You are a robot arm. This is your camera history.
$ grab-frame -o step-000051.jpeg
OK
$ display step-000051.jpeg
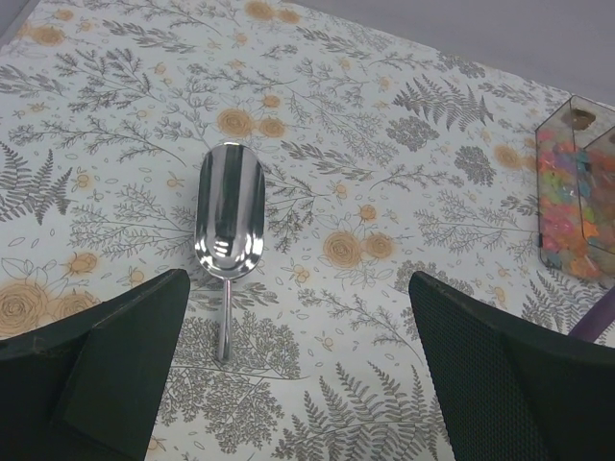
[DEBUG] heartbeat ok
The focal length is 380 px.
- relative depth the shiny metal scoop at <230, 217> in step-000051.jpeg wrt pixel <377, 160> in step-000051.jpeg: -5 inches
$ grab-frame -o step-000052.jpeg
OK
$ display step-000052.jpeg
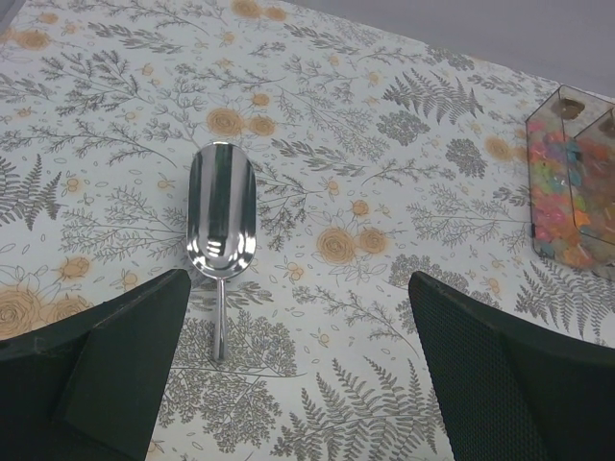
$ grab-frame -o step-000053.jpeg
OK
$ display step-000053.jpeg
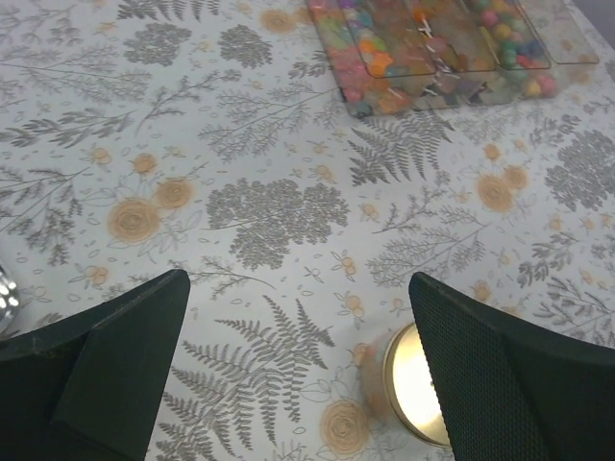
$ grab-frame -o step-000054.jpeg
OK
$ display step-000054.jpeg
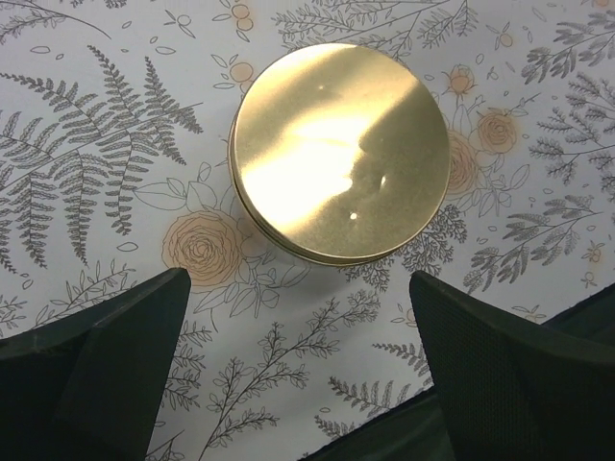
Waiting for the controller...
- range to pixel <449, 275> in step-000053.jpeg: 14 inches
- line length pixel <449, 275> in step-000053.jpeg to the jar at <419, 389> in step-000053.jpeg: 6 inches
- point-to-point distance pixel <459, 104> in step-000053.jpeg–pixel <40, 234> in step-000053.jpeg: 18 inches
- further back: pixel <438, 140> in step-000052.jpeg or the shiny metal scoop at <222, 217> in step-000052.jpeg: pixel <438, 140> in step-000052.jpeg
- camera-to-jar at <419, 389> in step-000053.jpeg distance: 10 inches
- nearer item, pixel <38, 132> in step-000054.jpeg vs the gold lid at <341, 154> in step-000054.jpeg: the gold lid at <341, 154> in step-000054.jpeg
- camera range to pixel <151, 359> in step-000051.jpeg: 5 inches
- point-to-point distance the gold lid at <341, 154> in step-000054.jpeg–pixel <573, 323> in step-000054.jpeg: 8 inches
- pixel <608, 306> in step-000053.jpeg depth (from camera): 15 inches
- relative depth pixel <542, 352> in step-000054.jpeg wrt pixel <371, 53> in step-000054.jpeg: -3 inches
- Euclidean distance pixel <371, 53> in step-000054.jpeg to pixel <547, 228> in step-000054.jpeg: 6 inches
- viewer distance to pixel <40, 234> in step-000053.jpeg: 12 inches
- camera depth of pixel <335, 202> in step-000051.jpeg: 16 inches
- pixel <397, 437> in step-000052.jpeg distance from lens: 12 inches
